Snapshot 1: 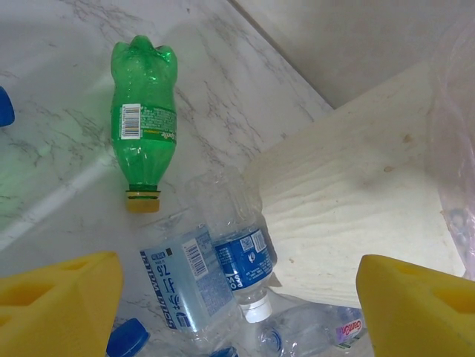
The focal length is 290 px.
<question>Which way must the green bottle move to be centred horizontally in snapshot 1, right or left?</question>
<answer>right</answer>
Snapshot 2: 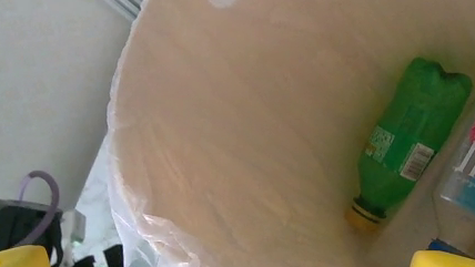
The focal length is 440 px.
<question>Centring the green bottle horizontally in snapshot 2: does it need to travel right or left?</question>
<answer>left</answer>
